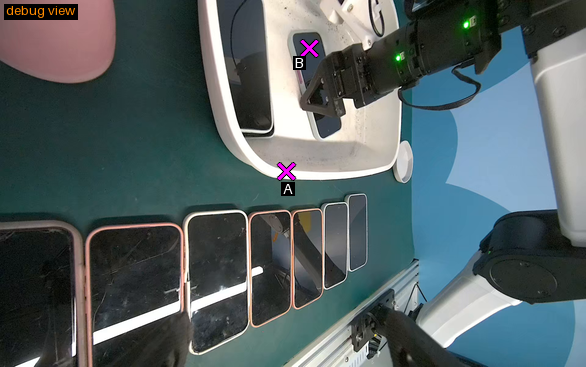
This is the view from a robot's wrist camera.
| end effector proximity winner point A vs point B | Point A |
